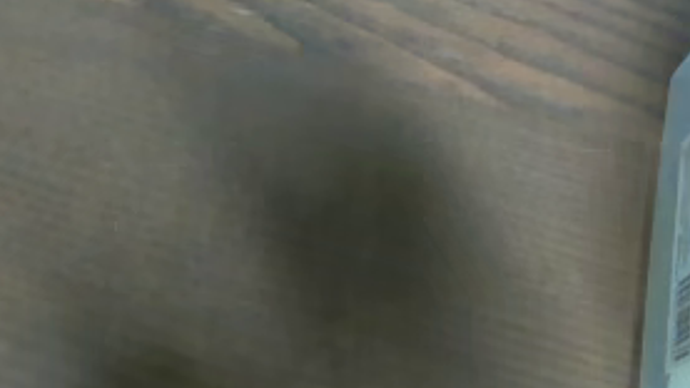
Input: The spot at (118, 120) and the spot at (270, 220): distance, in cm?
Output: Estimated: 6.2 centimetres.
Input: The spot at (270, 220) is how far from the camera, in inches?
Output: Somewhere near 10.5 inches.
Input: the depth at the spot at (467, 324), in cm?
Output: The camera is 26.4 centimetres from the spot at (467, 324).
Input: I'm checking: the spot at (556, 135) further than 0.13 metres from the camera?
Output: Yes
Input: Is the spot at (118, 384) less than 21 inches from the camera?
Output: Yes
